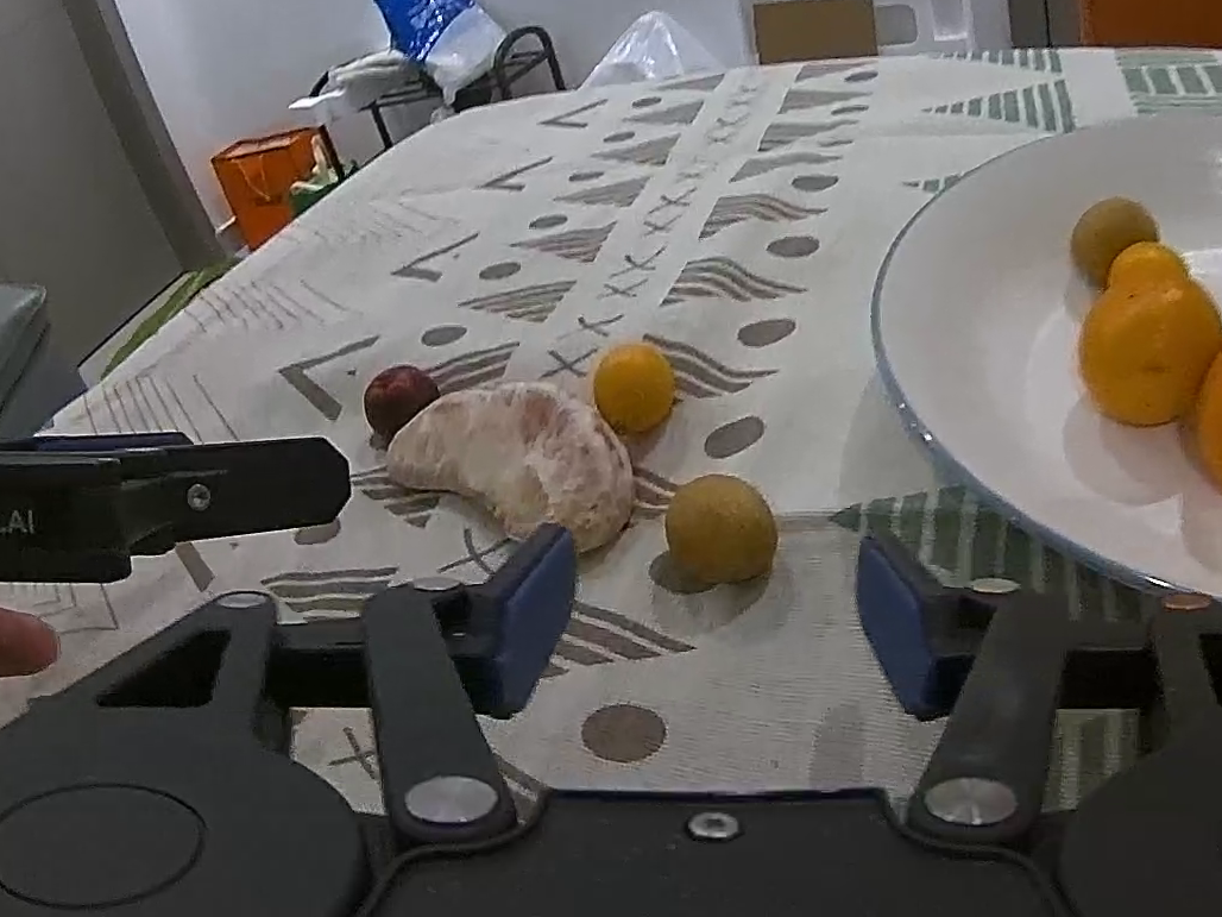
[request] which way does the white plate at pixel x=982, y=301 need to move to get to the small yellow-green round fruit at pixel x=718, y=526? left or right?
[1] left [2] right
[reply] 1
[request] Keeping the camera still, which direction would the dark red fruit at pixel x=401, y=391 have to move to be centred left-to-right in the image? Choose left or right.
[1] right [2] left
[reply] 1
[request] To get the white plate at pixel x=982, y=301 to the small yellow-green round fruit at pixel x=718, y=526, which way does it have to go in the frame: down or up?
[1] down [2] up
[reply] 1
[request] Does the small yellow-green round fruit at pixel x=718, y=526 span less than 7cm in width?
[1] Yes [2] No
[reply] 1
